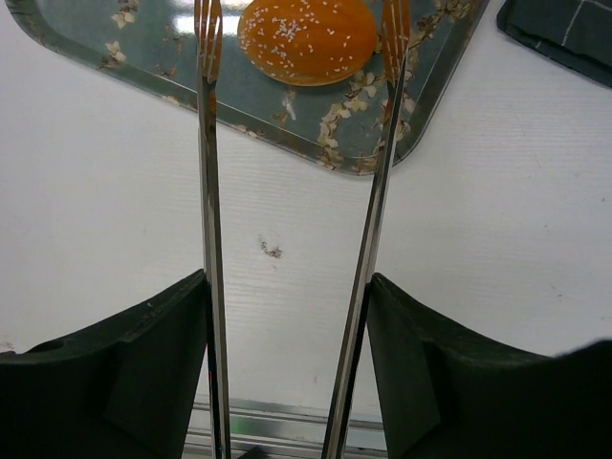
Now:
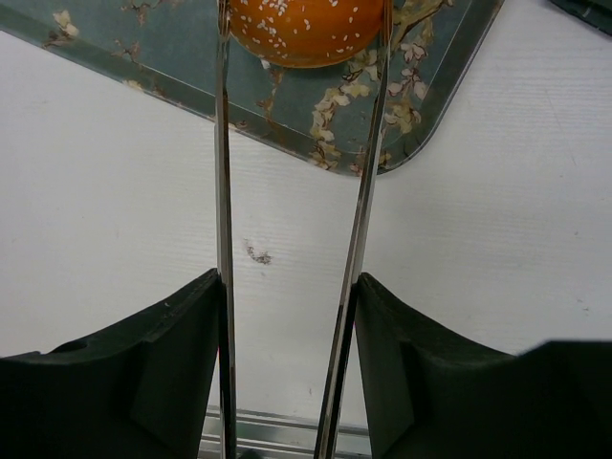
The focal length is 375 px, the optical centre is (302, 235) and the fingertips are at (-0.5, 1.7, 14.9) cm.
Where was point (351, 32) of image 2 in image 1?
[345, 54]
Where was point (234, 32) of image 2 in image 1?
[251, 57]
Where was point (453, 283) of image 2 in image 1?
[443, 273]
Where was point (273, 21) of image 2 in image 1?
[283, 47]
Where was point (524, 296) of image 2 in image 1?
[505, 285]
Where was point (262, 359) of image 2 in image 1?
[271, 348]
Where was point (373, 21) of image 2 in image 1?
[365, 47]
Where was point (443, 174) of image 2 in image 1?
[430, 174]
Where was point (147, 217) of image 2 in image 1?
[173, 216]
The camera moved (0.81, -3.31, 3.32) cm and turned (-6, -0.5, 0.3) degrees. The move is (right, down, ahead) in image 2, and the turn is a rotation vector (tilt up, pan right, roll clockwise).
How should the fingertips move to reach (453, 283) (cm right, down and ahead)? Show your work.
In image 1: (443, 273)
Lens distortion: small
With the camera's turn undone = (443, 273) rotated by (6, 0.5, -0.3) degrees = (446, 233)
Parallax in y = 233 - 283 = -50 px
Pixels from centre = 233 - 235 = -2 px
Depth = (focal length · move down - pixels from centre · move ahead) / parallax = (375 · (-3.31) - (-2) · 3.32) / (-50) = (-1241.25 - (-6.64)) / (-50) = -1234.61 / (-50) = 24.7 cm
Right of the camera = (x - centre x) · depth / focal length = (453 - 302) · 24.7 / 375 = 9.9 cm
Down from the camera = (y - centre y) · depth / focal length = (283 - 235) · 24.7 / 375 = 3.2 cm
Offset = (right, down, depth) - fingertips = (9.9, 3.2, 24.7) - (-0.5, 1.7, 14.9) = (10.4, 1.5, 9.8) cm
Would closing now pinch that exact spot? no
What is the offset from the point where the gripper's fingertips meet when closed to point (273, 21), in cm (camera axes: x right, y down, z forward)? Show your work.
In image 1: (283, 47)
Lens distortion: small
With the camera's turn undone = (283, 47) rotated by (6, 0.5, -0.3) degrees = (284, -5)
Parallax in y = -5 - 21 = -26 px
Pixels from centre = -5 - 235 = -240 px
Depth = (focal length · move down - pixels from centre · move ahead) / parallax = (375 · (-3.31) - (-240) · 3.32) / (-26) = (-1241.25 - (-796.8)) / (-26) = -444.45 / (-26) = 17.1 cm
Right of the camera = (x - centre x) · depth / focal length = (273 - 302) · 17.1 / 375 = -1.3 cm
Down from the camera = (y - centre y) · depth / focal length = (21 - 235) · 17.1 / 375 = -9.8 cm
Offset = (right, down, depth) - fingertips = (-1.3, -9.8, 17.1) - (-0.5, 1.7, 14.9) = (-0.8, -11.5, 2.2) cm
Would closing now pinch that exact spot? no
